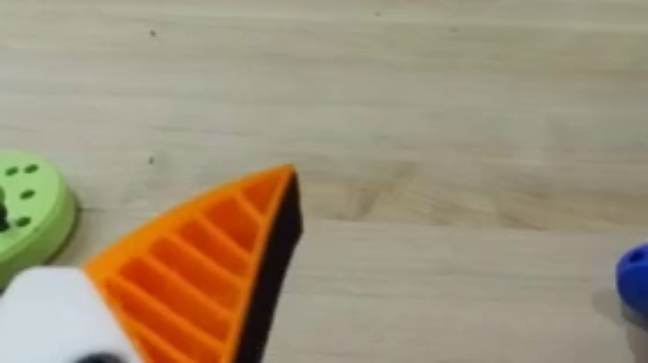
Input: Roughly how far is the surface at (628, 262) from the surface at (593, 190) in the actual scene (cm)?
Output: Looks like 8.3 centimetres.
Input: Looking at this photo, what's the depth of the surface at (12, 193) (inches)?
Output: Its depth is about 17.0 inches.
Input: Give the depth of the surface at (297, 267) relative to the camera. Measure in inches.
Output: I'd estimate 15.6 inches.
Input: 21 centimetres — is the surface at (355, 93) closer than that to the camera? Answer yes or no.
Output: no
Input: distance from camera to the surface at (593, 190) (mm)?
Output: Estimated at 407 millimetres.
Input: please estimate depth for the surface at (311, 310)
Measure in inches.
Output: About 14.8 inches from the camera.
